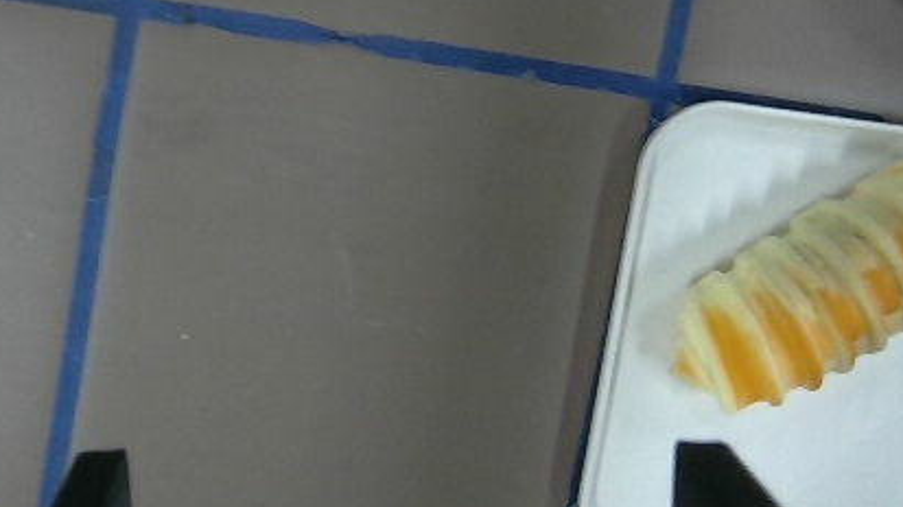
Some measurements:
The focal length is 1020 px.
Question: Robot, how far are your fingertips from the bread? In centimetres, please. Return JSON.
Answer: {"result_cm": 33.6}

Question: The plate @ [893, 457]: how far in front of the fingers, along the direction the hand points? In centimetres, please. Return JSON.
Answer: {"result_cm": 30.4}

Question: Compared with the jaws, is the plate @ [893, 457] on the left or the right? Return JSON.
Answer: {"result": "right"}

